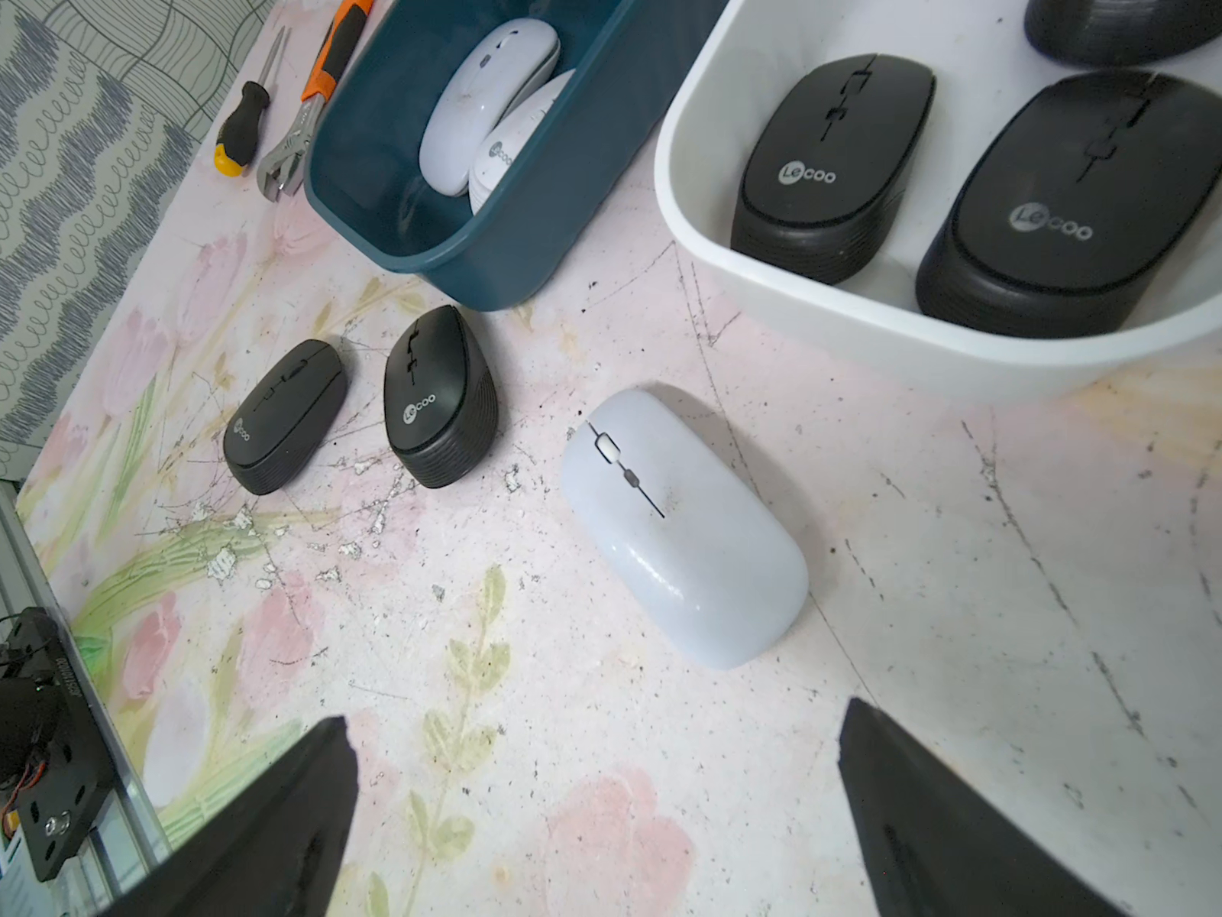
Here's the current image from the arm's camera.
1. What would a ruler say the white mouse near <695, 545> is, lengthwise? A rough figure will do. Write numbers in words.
eleven centimetres
